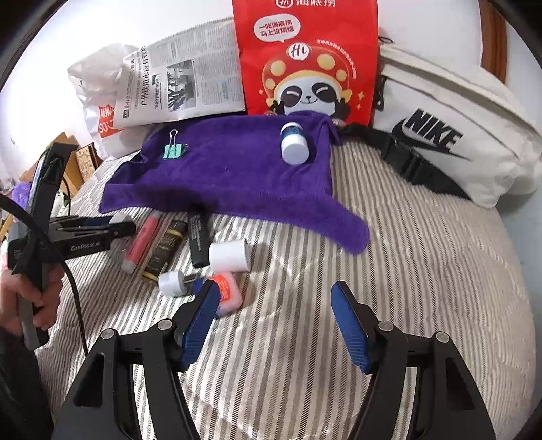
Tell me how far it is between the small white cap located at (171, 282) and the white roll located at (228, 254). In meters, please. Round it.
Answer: 0.06
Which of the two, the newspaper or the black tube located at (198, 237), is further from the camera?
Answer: newspaper
